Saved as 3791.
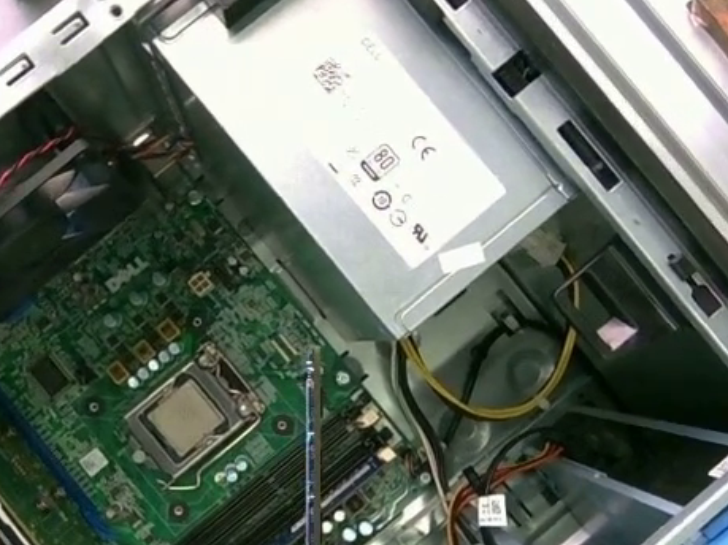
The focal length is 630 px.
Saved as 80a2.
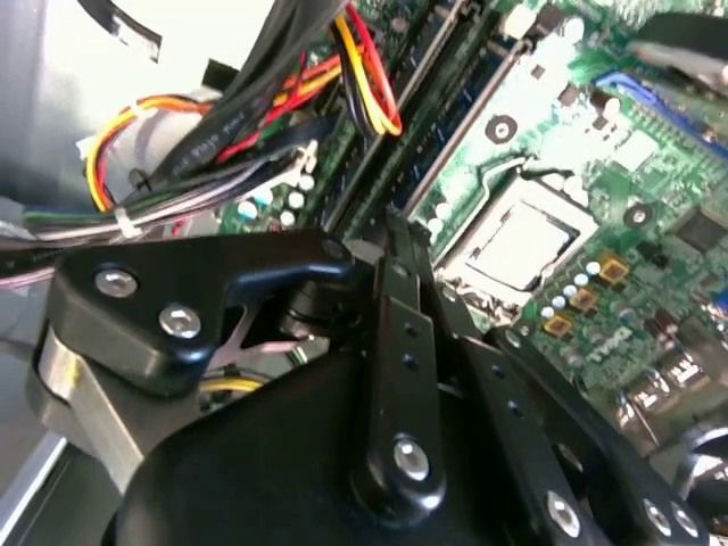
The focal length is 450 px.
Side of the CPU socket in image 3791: left.
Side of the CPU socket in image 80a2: right.
